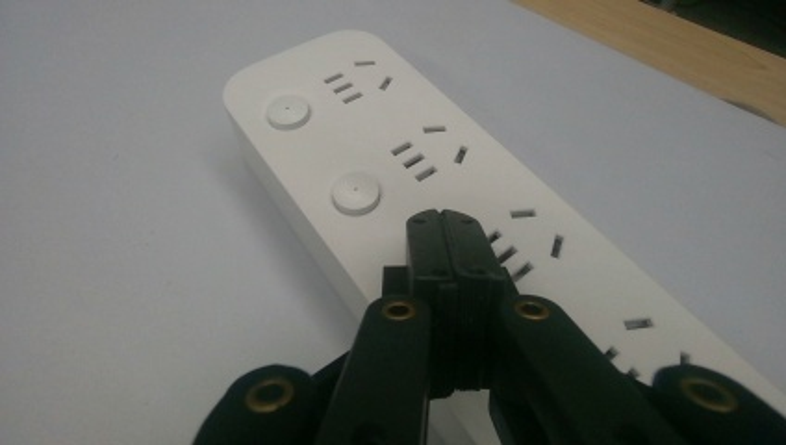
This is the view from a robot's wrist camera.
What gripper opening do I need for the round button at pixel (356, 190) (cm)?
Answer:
1.4
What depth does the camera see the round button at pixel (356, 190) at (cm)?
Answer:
11.9
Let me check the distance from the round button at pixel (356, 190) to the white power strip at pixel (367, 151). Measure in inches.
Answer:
0.7
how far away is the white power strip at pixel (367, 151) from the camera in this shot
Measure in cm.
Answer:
12.9
